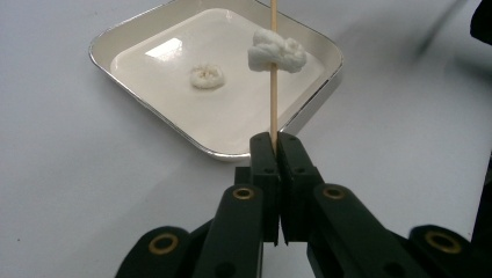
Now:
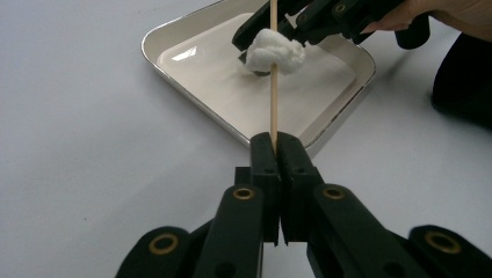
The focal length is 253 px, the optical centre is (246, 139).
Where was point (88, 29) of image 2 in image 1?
[37, 35]
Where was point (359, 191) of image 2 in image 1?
hidden
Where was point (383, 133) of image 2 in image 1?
[351, 128]
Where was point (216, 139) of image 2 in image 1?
[171, 146]
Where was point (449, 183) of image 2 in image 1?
[419, 177]
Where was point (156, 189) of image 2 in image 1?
[102, 204]
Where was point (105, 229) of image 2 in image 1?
[43, 253]
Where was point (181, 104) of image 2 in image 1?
[135, 110]
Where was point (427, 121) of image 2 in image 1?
[398, 112]
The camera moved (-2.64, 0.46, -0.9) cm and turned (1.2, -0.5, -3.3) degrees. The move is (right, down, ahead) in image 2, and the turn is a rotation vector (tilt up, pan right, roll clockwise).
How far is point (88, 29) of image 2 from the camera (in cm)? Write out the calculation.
In image 1: (37, 35)
Lens distortion: small
Without the rotation = (37, 35) rotated by (-1.2, 0.5, 3.3) degrees = (49, 30)
Shift in x = 49 - 88 = -39 px
Pixels from centre = 49 - 246 = -197 px
Depth = (focal length * move right - pixels from centre * move ahead) / shift = (253 * (-2.64) - (-197) * (-0.9)) / (-39) = (-667.92 - 177.3) / (-39) = -845.22 / (-39) = 21.7 cm
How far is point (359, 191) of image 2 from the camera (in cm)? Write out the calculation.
In image 1: hidden, so can't triangulate
Depth ~ 16.1 cm
